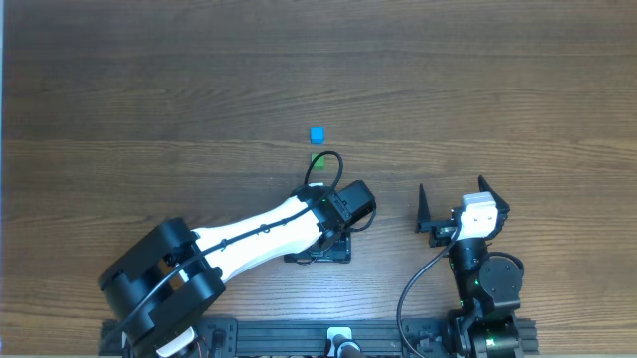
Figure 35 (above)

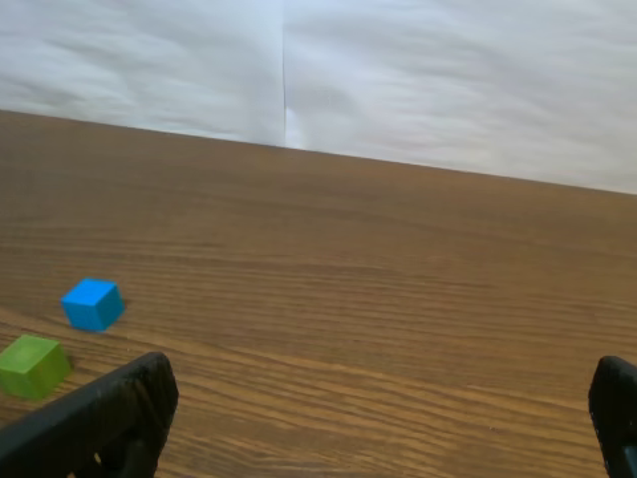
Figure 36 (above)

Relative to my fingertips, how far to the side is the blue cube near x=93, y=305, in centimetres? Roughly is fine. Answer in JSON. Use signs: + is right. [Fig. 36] {"right_cm": -21}
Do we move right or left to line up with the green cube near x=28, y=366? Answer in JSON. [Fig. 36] {"result": "left"}
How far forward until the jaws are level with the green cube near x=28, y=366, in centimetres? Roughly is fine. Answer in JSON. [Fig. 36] {"result_cm": 12}
